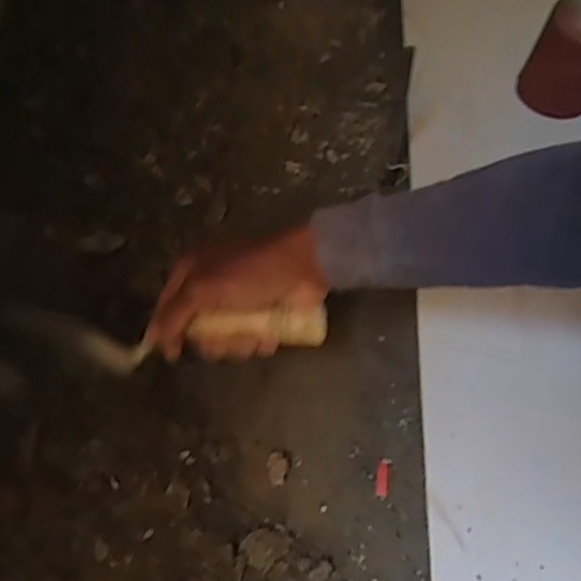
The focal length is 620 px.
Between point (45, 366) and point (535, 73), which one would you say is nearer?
point (45, 366)

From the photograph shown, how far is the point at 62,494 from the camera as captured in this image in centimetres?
49.8

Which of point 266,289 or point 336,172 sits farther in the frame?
point 336,172

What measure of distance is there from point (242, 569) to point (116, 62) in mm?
602

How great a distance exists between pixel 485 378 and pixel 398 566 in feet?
0.574

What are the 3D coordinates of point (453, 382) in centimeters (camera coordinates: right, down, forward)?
(14.3, 8.0, 54.5)

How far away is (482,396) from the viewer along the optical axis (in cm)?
54.7

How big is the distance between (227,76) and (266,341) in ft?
1.385

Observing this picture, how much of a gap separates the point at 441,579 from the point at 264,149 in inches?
18.89

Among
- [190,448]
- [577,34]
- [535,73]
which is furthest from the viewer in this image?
[535,73]

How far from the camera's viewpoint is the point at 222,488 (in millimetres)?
517

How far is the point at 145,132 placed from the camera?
72.1 centimetres

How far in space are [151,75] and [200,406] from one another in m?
0.439

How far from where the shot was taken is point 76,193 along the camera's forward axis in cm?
67.1

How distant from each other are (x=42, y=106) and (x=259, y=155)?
0.258 m

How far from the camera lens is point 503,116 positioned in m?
0.747

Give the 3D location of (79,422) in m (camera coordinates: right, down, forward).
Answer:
(-0.176, 0.111, 0.519)

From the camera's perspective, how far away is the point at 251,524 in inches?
20.05

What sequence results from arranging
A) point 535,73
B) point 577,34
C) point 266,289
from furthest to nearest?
point 535,73 → point 577,34 → point 266,289

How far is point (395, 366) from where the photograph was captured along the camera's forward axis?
1.881 feet

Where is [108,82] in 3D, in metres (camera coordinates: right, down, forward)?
(-0.219, -0.252, 0.751)

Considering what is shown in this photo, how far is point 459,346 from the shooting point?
0.553 meters
